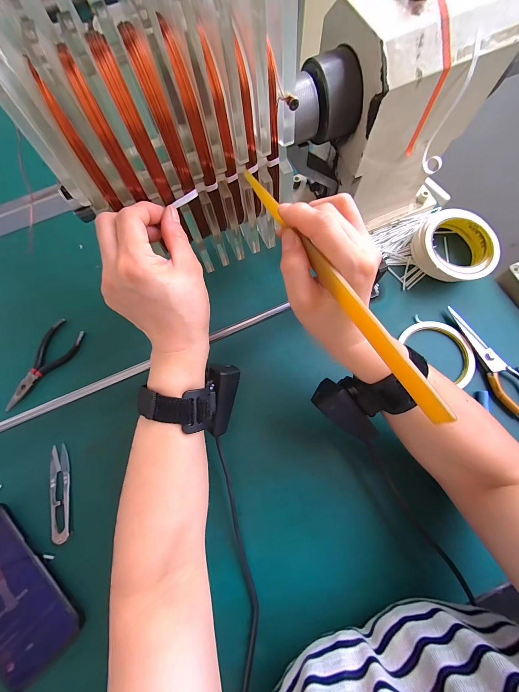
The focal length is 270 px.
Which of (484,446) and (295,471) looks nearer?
(484,446)

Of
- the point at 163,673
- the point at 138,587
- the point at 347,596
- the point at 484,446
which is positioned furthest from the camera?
the point at 347,596

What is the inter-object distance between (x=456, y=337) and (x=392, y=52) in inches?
11.55

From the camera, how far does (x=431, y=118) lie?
0.25 metres

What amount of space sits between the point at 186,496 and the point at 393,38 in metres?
0.38

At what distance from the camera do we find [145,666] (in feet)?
0.56

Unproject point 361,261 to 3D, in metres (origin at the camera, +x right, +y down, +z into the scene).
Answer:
(0.064, -0.053, 0.172)

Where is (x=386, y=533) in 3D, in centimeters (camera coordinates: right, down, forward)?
(13.8, 20.3, 29.6)

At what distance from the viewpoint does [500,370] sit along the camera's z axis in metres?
0.33

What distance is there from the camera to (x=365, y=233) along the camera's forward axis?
199mm

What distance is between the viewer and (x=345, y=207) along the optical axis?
0.19m

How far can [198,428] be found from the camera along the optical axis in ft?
0.75

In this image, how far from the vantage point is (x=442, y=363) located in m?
0.35

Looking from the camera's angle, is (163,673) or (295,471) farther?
(295,471)

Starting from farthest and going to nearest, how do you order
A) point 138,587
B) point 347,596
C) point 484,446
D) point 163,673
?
1. point 347,596
2. point 484,446
3. point 138,587
4. point 163,673

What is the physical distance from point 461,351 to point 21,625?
0.57 m

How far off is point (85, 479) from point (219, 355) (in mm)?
226

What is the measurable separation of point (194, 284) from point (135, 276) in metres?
0.04

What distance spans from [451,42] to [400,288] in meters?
0.23

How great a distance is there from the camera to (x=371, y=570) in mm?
285

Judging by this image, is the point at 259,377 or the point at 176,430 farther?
the point at 259,377

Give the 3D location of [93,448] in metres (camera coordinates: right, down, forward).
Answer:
(-0.216, 0.134, 0.356)

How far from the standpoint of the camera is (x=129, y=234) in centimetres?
18.4
